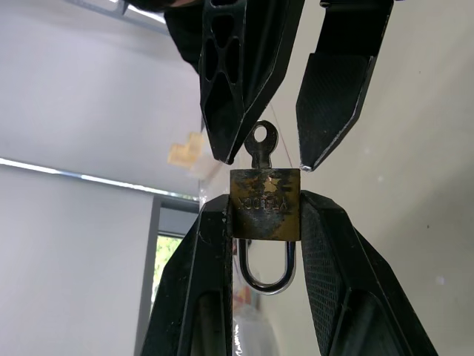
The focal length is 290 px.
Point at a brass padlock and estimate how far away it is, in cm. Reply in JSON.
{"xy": [264, 192], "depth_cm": 9.4}
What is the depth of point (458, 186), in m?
0.183
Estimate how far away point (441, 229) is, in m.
0.186
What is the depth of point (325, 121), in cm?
11.5
